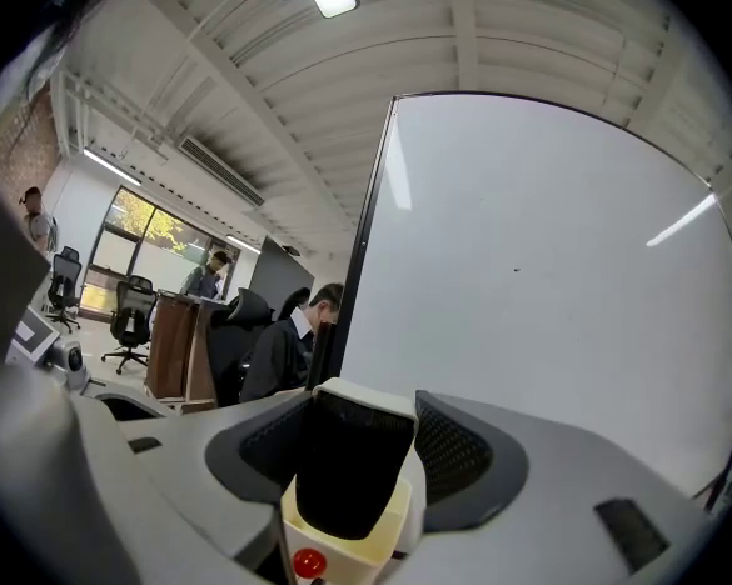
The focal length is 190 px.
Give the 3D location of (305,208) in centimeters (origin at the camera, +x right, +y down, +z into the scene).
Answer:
(-109.6, -154.9, 319.2)

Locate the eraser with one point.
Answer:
[350, 466]

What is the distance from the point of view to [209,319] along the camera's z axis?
680 millimetres

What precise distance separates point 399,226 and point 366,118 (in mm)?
2181

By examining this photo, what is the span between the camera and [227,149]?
1.94 metres

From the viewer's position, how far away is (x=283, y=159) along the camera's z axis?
7.090 ft

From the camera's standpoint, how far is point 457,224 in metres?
0.23

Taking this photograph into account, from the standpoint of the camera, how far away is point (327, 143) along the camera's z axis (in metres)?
1.93

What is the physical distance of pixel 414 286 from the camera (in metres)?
0.23

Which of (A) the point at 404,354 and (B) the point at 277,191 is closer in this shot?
(A) the point at 404,354

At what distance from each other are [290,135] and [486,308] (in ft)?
9.03

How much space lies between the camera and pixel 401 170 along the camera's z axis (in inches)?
11.33

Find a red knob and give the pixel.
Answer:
[307,564]

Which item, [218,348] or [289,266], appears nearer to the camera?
[218,348]

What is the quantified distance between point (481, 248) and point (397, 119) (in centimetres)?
36.4

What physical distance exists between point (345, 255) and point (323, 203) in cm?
145.6

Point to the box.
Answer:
(345, 561)

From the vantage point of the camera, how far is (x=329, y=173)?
2.43m

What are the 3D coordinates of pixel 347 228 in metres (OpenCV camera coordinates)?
(-0.368, -1.274, 3.599)

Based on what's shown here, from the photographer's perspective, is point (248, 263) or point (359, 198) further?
point (248, 263)
